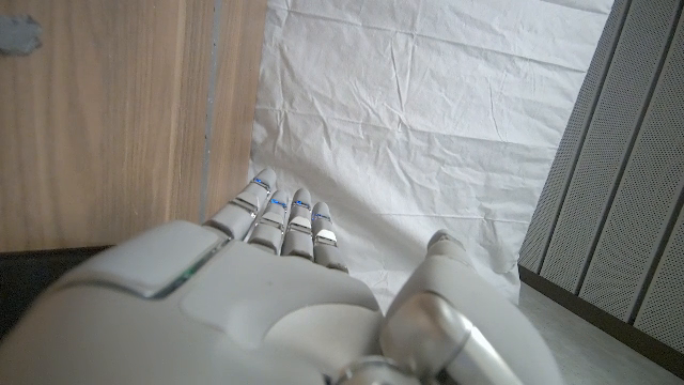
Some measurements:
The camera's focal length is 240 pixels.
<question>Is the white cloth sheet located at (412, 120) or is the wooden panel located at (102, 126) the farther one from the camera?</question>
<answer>the white cloth sheet</answer>
